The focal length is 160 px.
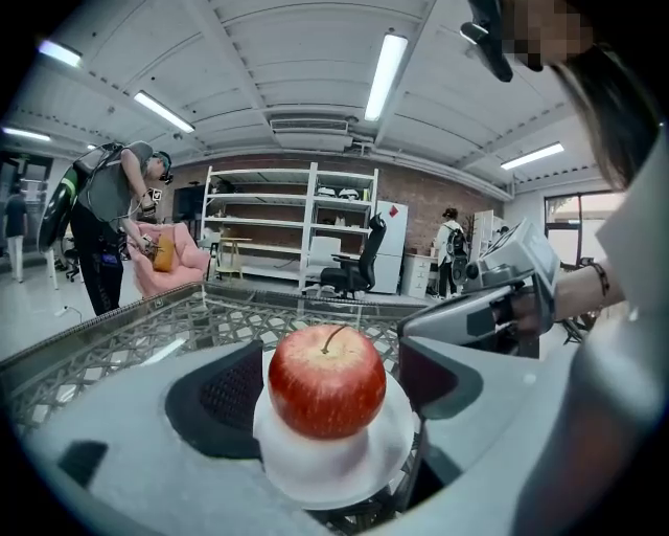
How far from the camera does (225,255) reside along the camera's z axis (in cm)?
308.8

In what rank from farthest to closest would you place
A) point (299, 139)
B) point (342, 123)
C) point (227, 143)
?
1. point (227, 143)
2. point (299, 139)
3. point (342, 123)

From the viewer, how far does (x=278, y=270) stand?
2.856 meters

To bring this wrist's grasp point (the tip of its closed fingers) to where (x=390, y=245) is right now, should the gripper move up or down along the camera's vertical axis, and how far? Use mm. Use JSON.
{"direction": "up", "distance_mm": 370}

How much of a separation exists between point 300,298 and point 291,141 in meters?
3.346

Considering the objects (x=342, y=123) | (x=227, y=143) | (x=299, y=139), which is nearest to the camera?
(x=342, y=123)

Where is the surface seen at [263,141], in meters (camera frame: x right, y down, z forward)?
(-1.620, -2.803, 2.902)

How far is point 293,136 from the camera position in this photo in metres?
2.363

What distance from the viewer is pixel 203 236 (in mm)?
2440

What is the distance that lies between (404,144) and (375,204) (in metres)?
1.666

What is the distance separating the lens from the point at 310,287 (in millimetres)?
2372

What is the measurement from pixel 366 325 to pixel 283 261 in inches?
122.98

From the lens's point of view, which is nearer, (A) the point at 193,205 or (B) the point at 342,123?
(B) the point at 342,123

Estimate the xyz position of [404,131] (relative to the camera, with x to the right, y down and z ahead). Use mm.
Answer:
(1265, -2442, 2256)

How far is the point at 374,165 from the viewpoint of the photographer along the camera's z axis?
116.68 inches

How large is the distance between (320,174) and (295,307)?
2.598 meters

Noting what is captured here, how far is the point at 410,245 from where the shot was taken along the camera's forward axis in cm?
319.2

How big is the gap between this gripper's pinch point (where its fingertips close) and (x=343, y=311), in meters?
0.230

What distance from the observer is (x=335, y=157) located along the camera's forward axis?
115.66 inches

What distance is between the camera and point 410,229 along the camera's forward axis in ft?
10.335

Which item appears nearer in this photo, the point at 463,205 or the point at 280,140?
the point at 280,140

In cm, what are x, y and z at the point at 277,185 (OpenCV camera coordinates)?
(-119.1, -163.5, 298.6)

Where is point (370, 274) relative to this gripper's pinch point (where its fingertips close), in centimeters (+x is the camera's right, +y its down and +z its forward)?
(37.5, 5.7, 156.2)

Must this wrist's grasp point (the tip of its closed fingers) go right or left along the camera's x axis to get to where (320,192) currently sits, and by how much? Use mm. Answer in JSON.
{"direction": "left", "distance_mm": 248}

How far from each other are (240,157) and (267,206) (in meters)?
1.475

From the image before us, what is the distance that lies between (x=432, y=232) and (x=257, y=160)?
4.188m

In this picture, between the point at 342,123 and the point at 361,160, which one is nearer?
the point at 342,123
